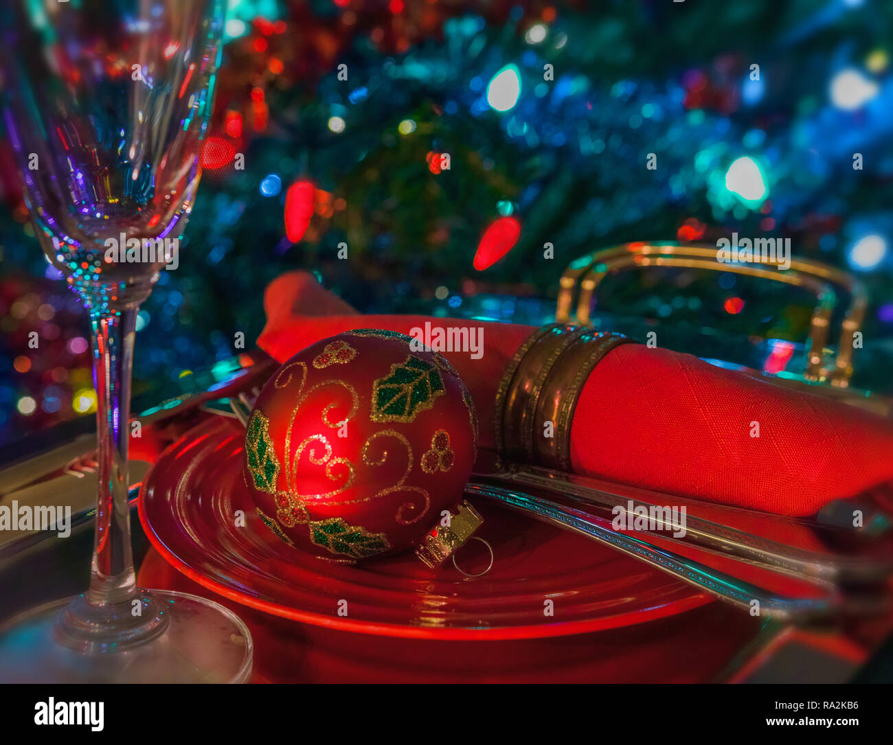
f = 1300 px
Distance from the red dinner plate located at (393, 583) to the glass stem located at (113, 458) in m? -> 0.087 metres
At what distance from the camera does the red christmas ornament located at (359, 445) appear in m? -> 0.379 metres
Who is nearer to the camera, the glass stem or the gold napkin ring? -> the glass stem
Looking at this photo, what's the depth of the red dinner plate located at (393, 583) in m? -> 0.373 metres
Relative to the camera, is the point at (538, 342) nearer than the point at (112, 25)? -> no
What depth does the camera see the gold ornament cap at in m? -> 0.389 metres
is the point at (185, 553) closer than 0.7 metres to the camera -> yes
